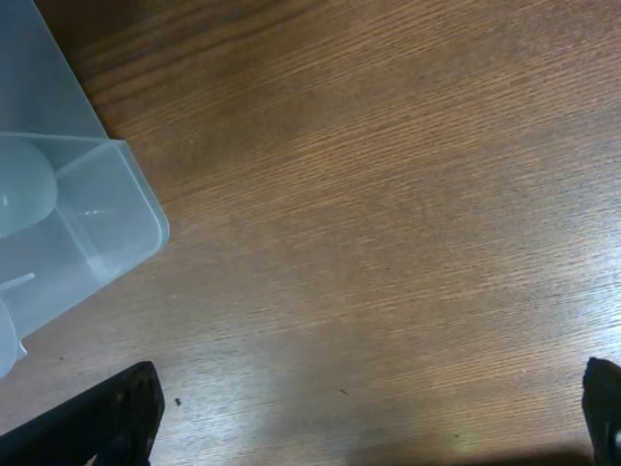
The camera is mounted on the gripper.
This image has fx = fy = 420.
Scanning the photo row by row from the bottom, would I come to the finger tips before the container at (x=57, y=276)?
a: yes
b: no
a
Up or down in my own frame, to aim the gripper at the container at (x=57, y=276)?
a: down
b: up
a
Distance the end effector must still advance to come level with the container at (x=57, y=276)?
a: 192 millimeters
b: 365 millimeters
a
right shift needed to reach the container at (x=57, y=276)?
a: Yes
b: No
b
